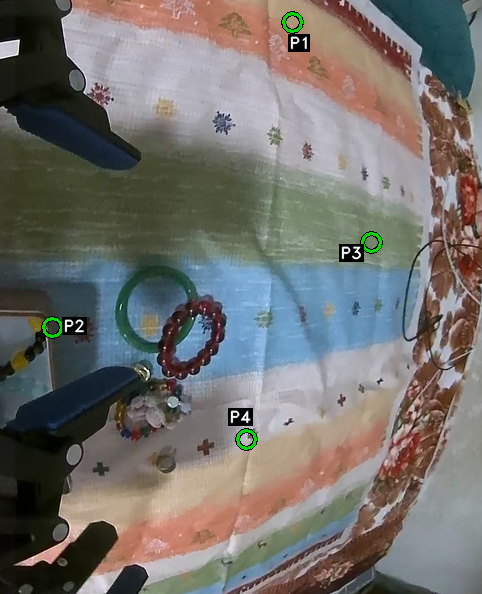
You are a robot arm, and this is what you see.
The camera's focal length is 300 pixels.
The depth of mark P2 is 20.2 cm.
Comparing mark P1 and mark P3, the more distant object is mark P3.
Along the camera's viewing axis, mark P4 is 33.2 cm out.
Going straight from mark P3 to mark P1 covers 32.8 cm.
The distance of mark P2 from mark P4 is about 24.7 cm.
